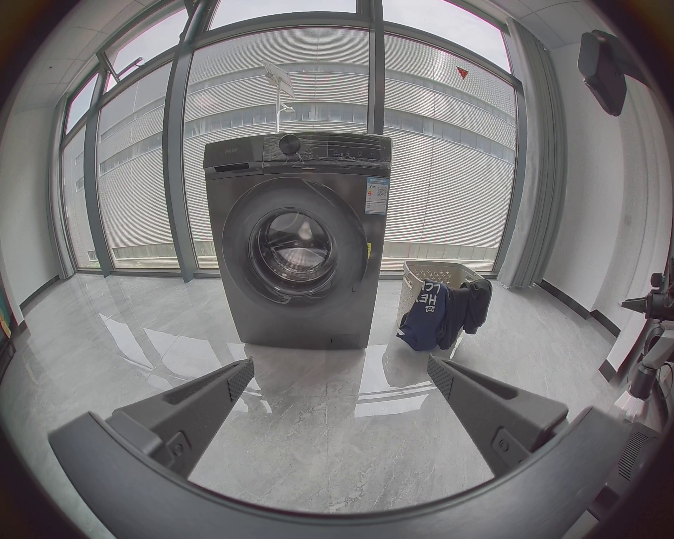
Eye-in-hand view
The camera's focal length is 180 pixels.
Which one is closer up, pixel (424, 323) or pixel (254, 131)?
pixel (424, 323)
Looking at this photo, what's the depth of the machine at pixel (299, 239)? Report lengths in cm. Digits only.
58.6
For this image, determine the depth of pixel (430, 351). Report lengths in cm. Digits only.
78.4
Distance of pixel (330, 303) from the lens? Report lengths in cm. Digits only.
67.8
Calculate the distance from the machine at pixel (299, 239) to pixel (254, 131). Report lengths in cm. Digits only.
106.2
